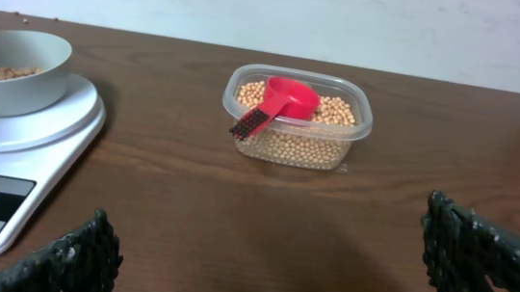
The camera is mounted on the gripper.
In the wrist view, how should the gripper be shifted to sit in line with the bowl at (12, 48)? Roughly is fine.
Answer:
left: 28 cm, up: 0 cm
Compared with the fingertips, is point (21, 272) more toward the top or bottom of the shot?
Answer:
bottom
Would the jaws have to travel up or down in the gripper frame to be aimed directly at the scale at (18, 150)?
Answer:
down
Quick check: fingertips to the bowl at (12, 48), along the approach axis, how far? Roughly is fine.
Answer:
around 28 cm
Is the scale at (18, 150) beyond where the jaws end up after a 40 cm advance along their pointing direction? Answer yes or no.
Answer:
no
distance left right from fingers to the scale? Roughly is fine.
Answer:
left: 23 cm
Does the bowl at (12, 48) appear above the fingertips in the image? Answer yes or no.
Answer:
yes
